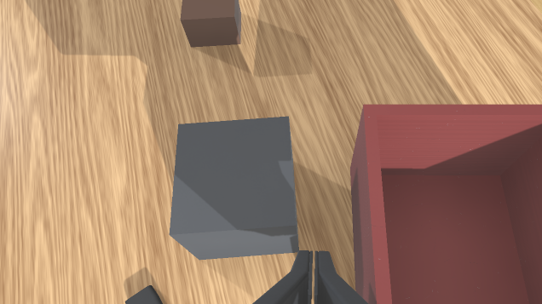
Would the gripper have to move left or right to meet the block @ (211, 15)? left
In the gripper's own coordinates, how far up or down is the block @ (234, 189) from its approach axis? up: 1.1 inches
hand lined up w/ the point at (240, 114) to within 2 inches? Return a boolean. false
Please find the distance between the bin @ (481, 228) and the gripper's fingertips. about 4.4 inches
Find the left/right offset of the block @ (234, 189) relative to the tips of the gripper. left: 1.4 inches
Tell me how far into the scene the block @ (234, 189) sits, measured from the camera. about 7.3 inches
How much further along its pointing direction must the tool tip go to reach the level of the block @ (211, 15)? about 4.6 inches
